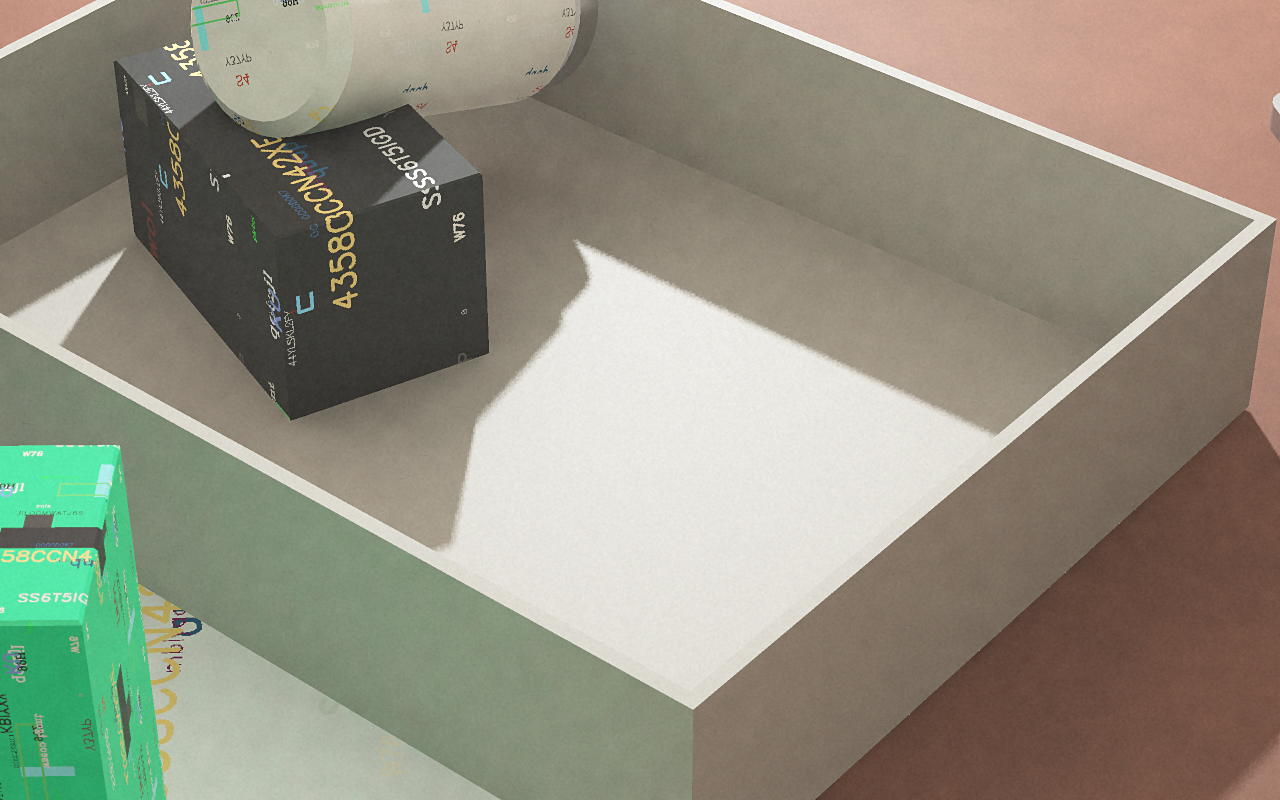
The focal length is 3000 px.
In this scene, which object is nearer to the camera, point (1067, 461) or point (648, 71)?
point (1067, 461)

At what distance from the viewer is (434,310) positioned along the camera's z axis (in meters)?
1.004

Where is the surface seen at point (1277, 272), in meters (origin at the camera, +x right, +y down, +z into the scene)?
(0.228, -0.046, 1.075)

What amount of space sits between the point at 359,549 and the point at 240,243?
17.6cm

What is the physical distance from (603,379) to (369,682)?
180 millimetres

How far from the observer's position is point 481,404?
100.5cm

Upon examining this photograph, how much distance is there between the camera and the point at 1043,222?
1.023m

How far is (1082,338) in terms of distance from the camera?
103.5 cm

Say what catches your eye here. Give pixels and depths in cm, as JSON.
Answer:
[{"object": "box", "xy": [307, 236], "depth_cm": 96.0}]

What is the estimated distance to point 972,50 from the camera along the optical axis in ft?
3.943

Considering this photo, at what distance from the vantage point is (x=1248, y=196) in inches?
43.91

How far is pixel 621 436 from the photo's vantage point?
990 millimetres

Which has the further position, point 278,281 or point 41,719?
point 278,281

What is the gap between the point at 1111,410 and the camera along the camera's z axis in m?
0.918

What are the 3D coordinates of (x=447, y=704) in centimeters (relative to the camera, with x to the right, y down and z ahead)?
(-5.5, 8.6, 85.3)

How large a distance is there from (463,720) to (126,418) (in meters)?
0.140

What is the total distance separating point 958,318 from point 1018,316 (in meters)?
0.021

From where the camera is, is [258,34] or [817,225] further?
[817,225]
